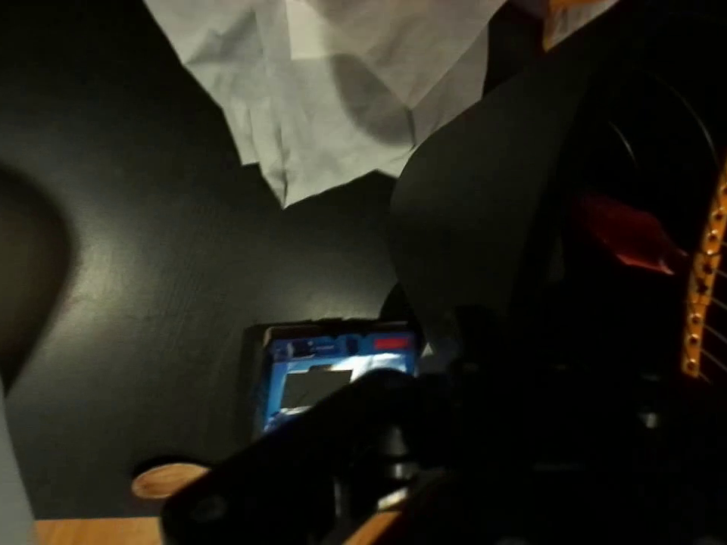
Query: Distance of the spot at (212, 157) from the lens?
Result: 0.546 m.
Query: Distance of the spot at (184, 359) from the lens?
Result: 0.616 m.
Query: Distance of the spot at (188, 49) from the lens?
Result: 0.493 m.
